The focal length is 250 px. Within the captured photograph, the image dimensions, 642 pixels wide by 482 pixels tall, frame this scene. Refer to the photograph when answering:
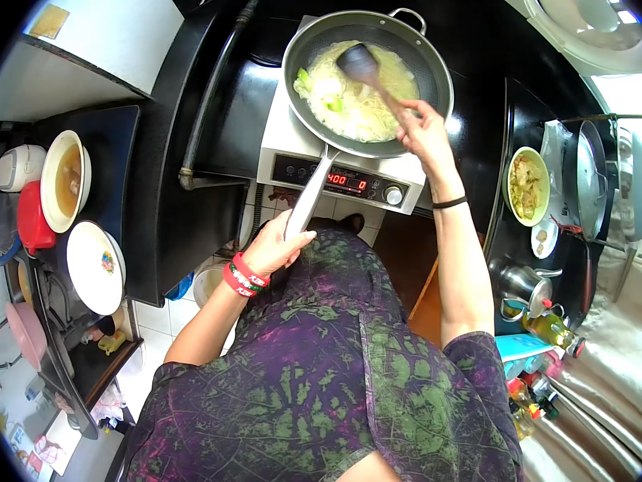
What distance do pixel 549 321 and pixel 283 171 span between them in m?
0.928

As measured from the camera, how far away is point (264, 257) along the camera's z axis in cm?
31.7

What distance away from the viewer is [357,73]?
37.6 cm

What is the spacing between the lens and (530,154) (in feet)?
1.396

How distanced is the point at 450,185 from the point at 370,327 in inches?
8.01

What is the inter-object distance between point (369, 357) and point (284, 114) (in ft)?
1.454

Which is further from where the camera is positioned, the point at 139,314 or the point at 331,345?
the point at 139,314

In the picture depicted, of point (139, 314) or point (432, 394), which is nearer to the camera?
point (432, 394)

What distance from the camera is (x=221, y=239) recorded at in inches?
45.99

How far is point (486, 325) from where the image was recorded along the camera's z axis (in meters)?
0.273

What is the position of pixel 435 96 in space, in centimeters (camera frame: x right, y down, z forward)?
(23.9, -31.2, 41.9)

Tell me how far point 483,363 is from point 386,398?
150 mm

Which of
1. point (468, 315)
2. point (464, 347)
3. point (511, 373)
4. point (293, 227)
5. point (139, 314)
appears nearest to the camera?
point (464, 347)

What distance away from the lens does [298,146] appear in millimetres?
461

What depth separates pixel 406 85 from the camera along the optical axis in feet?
1.437

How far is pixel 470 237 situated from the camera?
0.288 metres

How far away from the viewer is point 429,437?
13.8 centimetres

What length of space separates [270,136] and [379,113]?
0.225 metres

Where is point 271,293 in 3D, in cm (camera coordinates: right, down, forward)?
(-8.3, 8.6, 40.1)

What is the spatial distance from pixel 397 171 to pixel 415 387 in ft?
1.760

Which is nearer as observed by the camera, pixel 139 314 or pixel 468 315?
pixel 468 315

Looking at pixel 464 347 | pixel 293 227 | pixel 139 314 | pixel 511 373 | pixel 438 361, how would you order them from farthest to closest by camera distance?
1. pixel 139 314
2. pixel 511 373
3. pixel 293 227
4. pixel 464 347
5. pixel 438 361

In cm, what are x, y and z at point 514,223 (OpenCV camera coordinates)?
(61.8, -6.3, 61.5)
